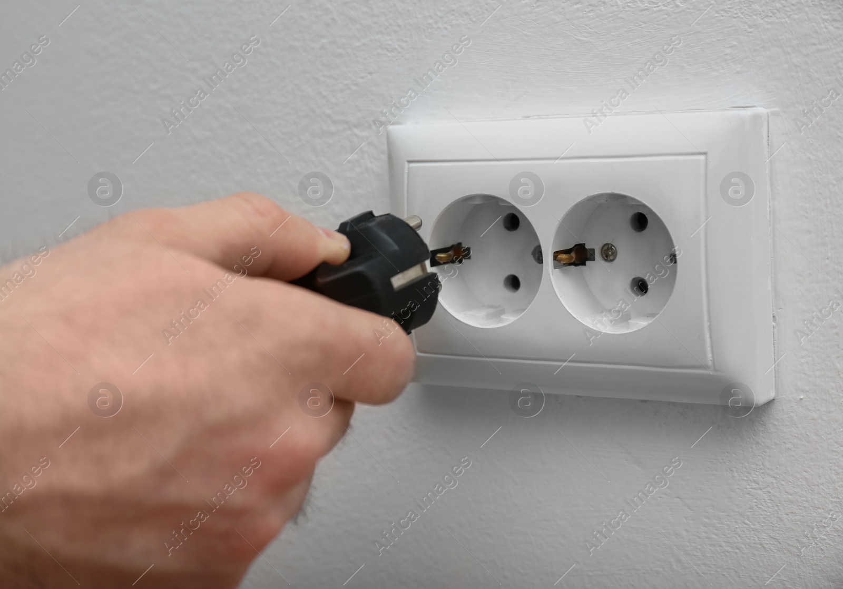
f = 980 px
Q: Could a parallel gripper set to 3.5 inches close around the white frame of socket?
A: no
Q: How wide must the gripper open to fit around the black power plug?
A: 1.3 inches
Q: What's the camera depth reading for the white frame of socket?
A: 11.9 inches
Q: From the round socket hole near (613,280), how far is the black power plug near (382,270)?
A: 3.4 inches
